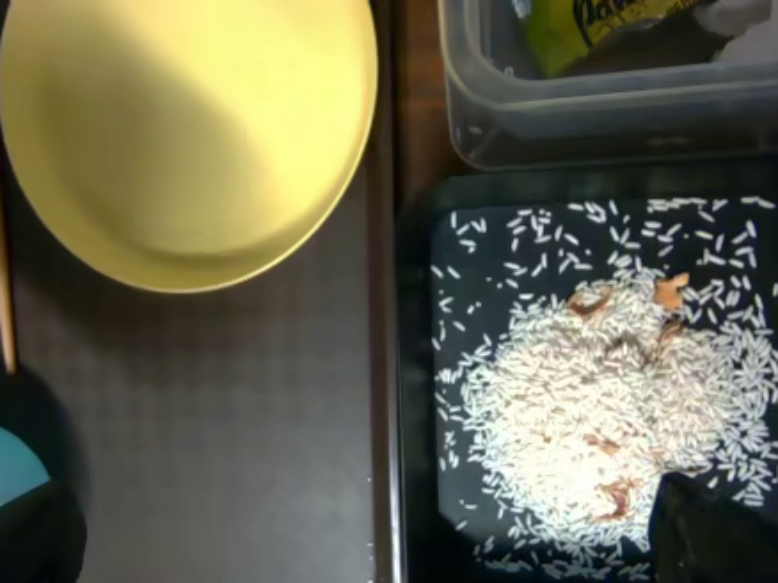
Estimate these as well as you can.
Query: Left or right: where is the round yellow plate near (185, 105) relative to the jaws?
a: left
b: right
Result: a
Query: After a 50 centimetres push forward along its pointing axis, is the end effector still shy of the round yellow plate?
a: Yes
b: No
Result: b
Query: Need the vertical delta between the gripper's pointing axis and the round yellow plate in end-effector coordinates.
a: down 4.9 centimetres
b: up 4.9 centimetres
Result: b
